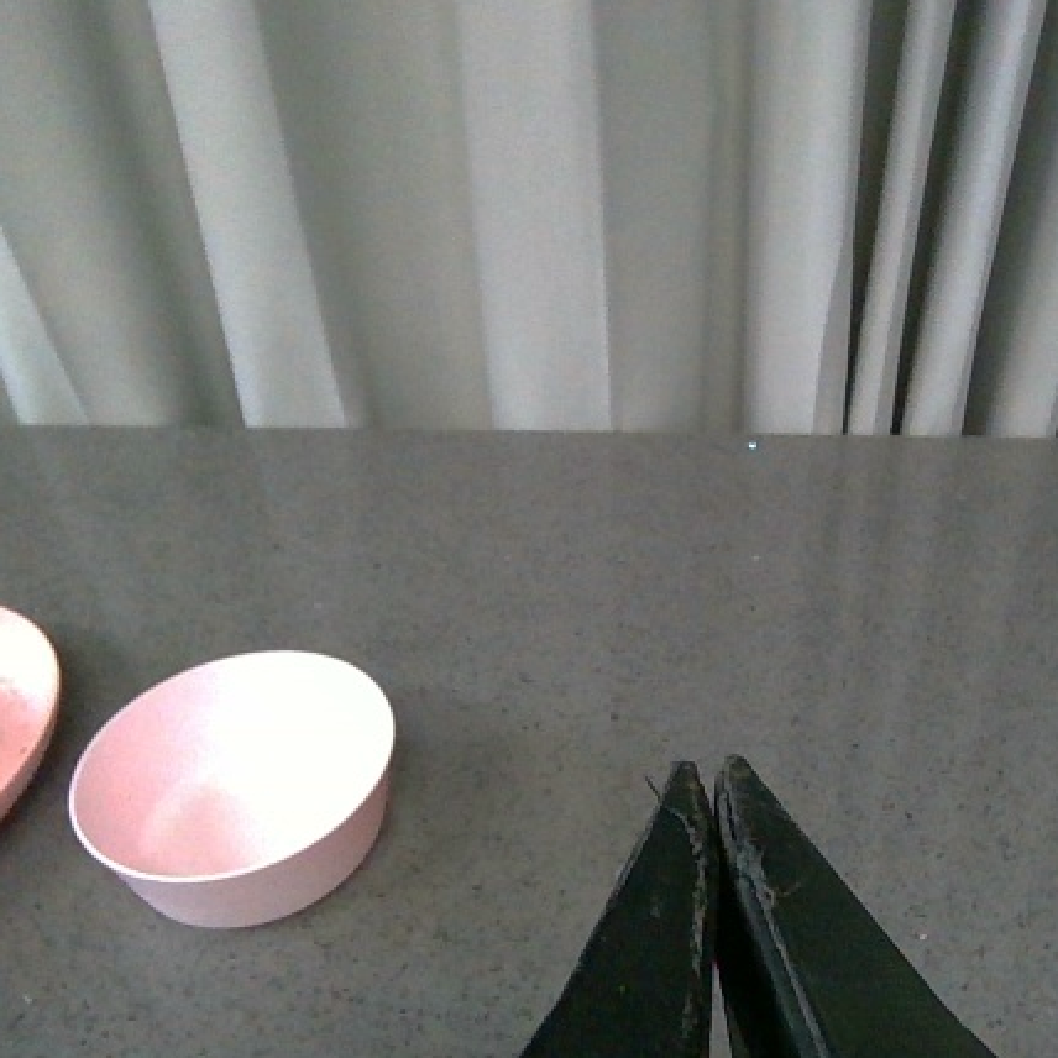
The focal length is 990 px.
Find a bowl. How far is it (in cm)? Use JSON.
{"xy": [231, 794], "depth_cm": 41.2}
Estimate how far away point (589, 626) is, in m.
0.520
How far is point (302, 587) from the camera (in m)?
0.556
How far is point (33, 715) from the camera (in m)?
0.447
